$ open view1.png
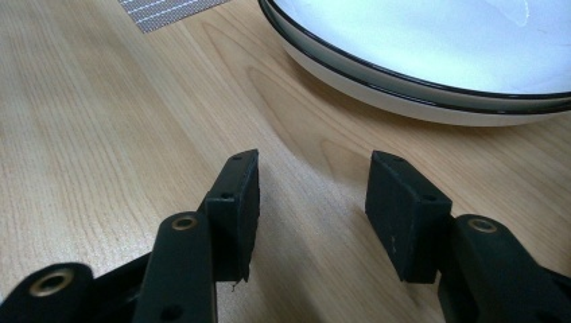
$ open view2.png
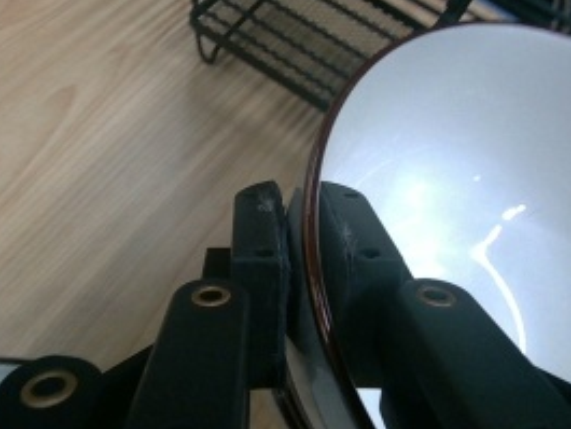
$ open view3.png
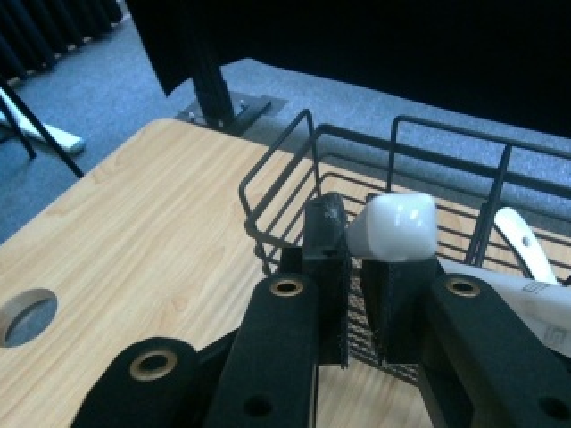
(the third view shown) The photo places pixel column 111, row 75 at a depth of 184.2 cm.
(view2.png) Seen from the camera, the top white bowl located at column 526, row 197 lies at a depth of 18.6 cm.
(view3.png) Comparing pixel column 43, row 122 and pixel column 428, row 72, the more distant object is pixel column 43, row 122.
